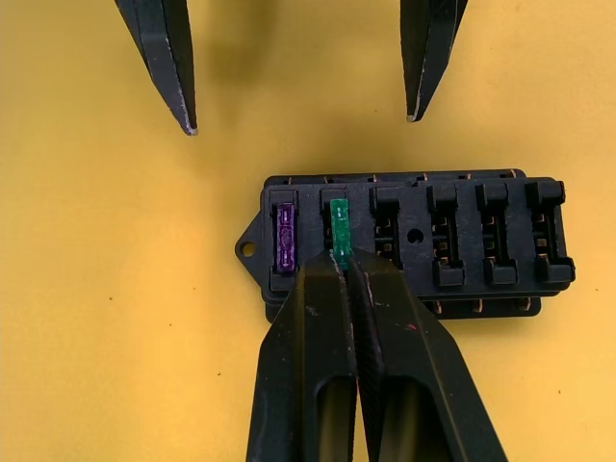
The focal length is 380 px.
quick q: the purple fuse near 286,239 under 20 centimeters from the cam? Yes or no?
Yes
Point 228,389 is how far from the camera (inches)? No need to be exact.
5 inches
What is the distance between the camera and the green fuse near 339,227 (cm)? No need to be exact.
11 centimeters
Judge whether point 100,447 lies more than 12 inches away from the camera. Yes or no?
No
